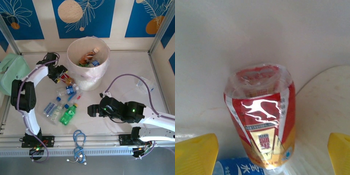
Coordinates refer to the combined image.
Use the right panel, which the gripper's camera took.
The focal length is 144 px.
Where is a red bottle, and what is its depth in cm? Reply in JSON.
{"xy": [261, 116], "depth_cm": 11.0}
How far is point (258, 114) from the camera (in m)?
0.108
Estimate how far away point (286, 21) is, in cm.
15.6
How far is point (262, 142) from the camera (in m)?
0.124
